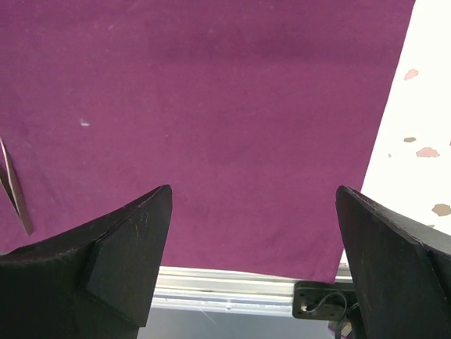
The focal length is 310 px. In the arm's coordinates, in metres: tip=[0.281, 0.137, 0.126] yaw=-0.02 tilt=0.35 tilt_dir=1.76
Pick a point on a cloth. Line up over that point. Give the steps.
Cloth: pixel (230, 84)
Going straight down, the gripper lands at: (265, 105)
Offset right in the image ≈ -0.028 m
Offset up in the image ≈ 0.017 m
Image right, in the arm's axes = (cos(yaw), sin(yaw)) = (cos(-0.02), sin(-0.02)) = (1.000, -0.020)
Image up, in the arm's axes = (-sin(yaw), cos(yaw)) = (0.020, 1.000)
Move = offset right × image right + offset up × image up = -0.028 × (1.000, -0.020) + 0.017 × (0.020, 1.000) = (-0.028, 0.018) m
Target = tip + move = (0.281, 0.137) + (-0.028, 0.018) = (0.253, 0.155) m
Length of the move = √((-0.028)² + 0.018²) = 0.033 m
Lined up already (within 0.02 m)? 0.033 ≥ 0.02, so no
